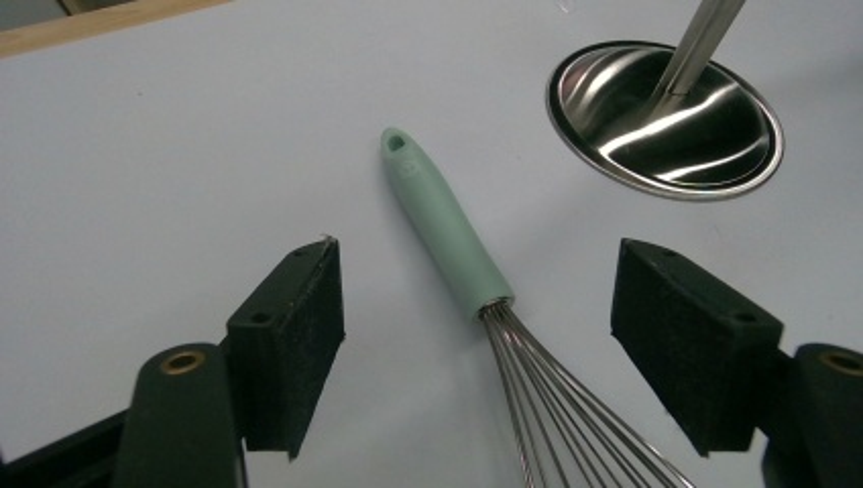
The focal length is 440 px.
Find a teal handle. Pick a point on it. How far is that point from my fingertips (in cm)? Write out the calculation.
Where the fingertips would meet: at (471, 269), depth ≈ 11.2 cm
Teal handle: at (430, 204), depth ≈ 20.7 cm
Ahead = object depth − fingertip depth = 20.7 − 11.2 = 9.5 cm
Right of the fingertips ≈ -1.0 cm
Down from the fingertips ≈ -2.5 cm
Straight-line distance = √(ahead² + right² + down²) = √(9.5² + (-1.0)² + (-2.5)²) = 9.9 cm
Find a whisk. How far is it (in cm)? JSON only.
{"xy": [583, 450], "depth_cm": 17.0}
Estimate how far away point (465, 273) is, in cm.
18.6
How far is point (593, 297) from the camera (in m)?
0.21
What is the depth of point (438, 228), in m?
0.20
